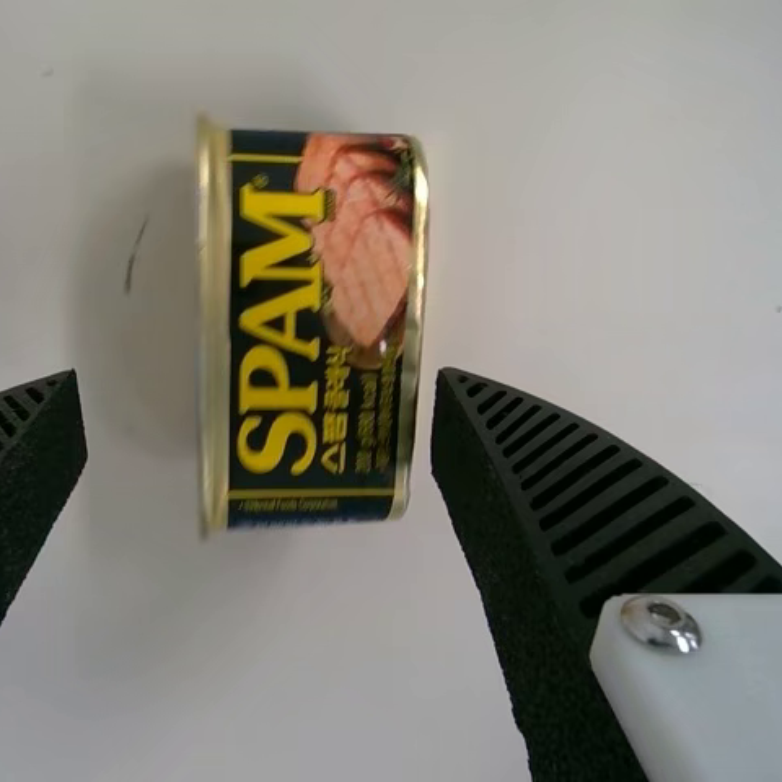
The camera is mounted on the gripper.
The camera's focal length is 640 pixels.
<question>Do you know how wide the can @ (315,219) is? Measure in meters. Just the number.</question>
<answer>0.047</answer>
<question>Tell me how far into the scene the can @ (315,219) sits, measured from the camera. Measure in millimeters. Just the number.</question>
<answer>132</answer>
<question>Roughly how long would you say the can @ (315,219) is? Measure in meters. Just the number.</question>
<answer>0.086</answer>
